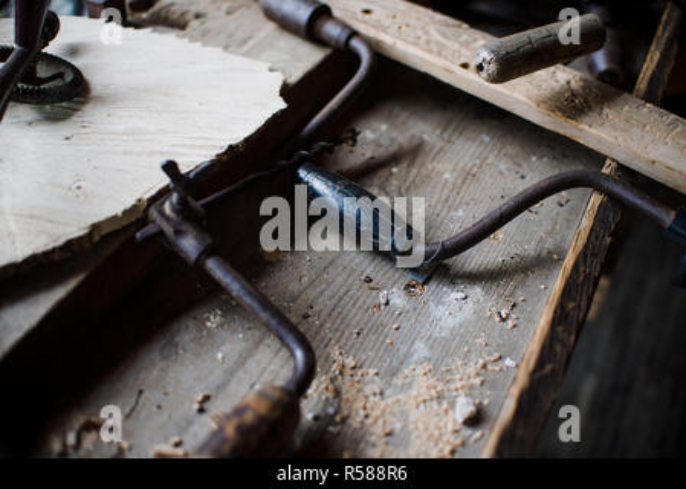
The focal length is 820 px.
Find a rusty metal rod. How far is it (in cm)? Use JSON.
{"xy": [543, 193], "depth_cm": 67.1}
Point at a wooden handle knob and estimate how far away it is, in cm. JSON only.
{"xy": [255, 427], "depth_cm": 51.0}
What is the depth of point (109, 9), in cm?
76.9
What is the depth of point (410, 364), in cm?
60.8
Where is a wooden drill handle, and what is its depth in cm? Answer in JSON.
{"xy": [537, 49], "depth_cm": 68.1}
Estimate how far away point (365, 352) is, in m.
0.614
